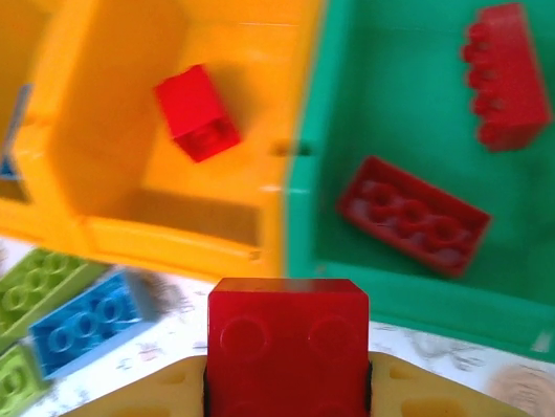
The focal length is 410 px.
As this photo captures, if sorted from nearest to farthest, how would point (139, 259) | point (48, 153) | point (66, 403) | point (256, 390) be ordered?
point (256, 390) → point (48, 153) → point (139, 259) → point (66, 403)

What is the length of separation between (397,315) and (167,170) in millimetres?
160

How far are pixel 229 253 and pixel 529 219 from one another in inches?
5.76

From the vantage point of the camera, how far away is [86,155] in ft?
0.70

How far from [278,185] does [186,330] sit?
11.9 centimetres

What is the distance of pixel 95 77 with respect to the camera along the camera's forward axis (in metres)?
0.21

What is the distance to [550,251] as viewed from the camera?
0.582 feet

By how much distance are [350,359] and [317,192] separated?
92 mm

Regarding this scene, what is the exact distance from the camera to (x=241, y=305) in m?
0.08

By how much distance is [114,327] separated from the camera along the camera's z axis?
0.23 metres

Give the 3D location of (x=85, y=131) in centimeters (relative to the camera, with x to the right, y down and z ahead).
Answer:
(-9.7, -3.9, 20.8)

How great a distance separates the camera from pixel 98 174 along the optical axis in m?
0.22

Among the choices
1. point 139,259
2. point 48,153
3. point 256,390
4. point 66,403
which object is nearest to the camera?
point 256,390

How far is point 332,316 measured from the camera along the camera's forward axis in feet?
0.25

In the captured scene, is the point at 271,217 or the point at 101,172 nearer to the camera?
the point at 271,217

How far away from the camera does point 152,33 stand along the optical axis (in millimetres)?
239

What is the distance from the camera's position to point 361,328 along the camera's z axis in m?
0.08

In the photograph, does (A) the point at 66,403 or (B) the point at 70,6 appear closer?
(B) the point at 70,6

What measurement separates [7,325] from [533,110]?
29.6 centimetres

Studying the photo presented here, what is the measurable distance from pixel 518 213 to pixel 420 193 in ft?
0.18

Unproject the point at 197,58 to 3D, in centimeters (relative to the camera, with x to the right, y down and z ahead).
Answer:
(-5.2, -9.8, 26.9)

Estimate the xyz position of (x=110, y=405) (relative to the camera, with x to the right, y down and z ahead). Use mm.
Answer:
(-28, 33, 67)

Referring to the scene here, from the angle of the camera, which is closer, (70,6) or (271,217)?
(271,217)
